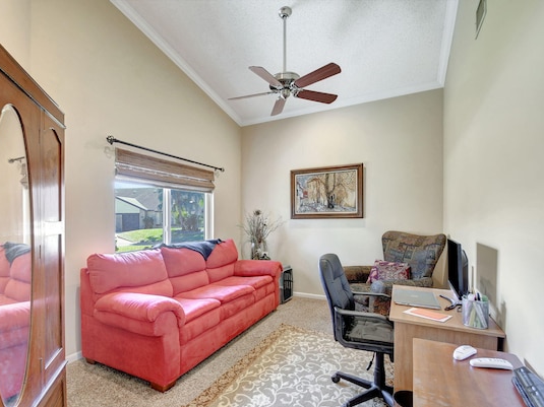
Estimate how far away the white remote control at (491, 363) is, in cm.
117.6
